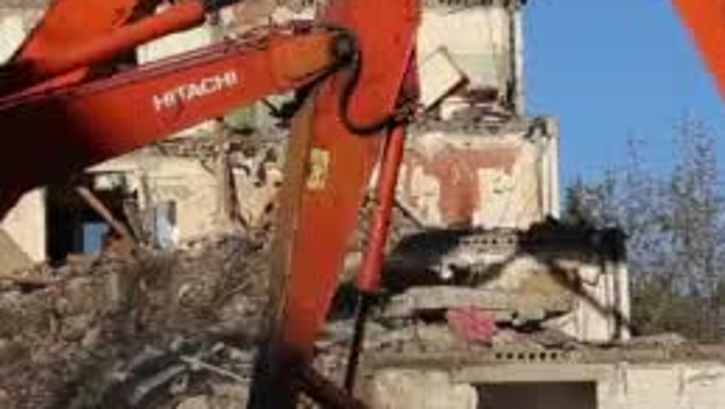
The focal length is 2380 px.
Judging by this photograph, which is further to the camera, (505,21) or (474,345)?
(505,21)

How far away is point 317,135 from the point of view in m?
13.6

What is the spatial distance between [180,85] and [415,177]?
72.5 feet

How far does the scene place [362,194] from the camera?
45.6ft

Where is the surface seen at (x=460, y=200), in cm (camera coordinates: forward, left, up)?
(3429, -141, 6)

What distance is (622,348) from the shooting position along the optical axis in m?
25.6

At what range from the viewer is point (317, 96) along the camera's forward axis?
13472 millimetres

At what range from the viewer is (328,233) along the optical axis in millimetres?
13741

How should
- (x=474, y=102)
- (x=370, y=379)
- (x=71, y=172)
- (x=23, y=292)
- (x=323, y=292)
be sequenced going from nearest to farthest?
(x=71, y=172), (x=323, y=292), (x=370, y=379), (x=23, y=292), (x=474, y=102)

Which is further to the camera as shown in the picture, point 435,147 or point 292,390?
point 435,147

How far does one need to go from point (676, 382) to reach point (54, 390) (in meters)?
6.56

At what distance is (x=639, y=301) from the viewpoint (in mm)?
47453

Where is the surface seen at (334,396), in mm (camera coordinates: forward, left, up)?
(14737, 173, -1186)

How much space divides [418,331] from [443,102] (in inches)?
400

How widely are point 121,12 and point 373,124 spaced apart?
161 centimetres

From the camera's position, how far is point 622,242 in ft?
100

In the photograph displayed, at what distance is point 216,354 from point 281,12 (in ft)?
39.6

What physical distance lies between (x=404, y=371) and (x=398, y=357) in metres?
0.21

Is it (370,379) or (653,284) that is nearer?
(370,379)

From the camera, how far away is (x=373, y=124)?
1360 centimetres

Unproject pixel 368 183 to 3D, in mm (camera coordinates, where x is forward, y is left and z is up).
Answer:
(13915, -33, 123)

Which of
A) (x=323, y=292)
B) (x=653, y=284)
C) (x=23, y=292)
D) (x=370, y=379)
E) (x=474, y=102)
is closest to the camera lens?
(x=323, y=292)

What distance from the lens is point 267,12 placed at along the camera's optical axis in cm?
3564
